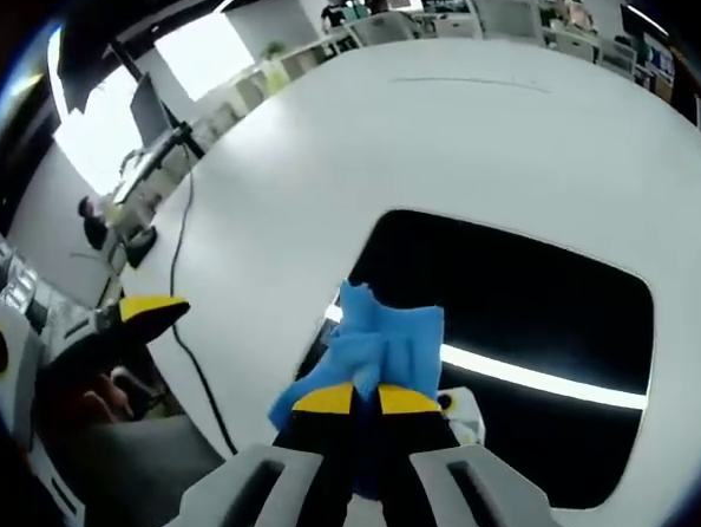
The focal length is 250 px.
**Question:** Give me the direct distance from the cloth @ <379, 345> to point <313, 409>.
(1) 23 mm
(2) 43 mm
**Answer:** 2

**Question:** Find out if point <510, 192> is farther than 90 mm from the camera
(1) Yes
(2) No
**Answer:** 1

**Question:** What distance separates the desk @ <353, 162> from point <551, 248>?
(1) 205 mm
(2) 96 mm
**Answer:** 1

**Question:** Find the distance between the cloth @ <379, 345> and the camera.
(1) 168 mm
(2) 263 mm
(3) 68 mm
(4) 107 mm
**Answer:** 4

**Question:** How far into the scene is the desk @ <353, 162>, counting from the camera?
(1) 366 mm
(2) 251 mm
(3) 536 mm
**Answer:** 2

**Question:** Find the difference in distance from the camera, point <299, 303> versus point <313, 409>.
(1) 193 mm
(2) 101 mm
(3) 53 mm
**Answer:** 2

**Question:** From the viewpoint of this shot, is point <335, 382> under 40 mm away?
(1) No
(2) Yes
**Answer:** 1

